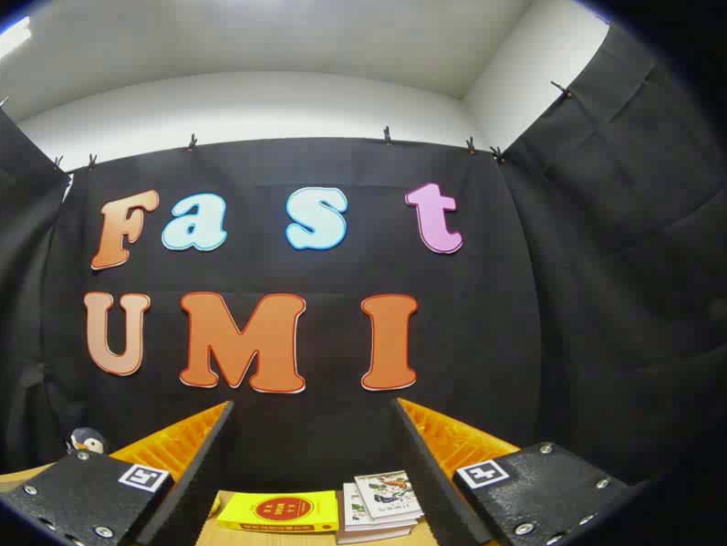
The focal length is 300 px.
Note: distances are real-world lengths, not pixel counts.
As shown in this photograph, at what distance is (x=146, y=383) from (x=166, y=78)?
267.3 centimetres

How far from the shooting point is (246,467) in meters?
0.62

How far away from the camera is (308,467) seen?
65.2cm

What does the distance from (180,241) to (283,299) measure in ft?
1.39

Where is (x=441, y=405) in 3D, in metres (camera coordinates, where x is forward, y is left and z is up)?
(0.766, -0.237, -0.430)

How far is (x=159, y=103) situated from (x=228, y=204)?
1699 millimetres

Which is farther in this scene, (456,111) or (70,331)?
(456,111)

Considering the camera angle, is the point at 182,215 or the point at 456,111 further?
the point at 456,111

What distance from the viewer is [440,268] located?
91.2 cm

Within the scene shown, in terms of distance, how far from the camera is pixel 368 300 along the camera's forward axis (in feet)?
2.77

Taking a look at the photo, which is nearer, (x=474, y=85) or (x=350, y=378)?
(x=350, y=378)

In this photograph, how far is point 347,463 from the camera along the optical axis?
0.67 m

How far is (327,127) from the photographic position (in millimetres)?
1761

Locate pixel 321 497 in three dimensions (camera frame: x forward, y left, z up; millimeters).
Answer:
(502, 69, -595)

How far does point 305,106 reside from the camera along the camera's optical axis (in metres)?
1.78

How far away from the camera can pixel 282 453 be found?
25.90 inches

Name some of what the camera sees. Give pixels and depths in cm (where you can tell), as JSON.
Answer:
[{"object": "small square black-and-white marker tag", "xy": [144, 477]}, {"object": "round red emblem", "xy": [280, 511]}, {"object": "black cloth wall", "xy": [499, 333], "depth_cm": 86.3}]

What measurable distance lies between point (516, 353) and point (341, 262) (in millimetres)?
654
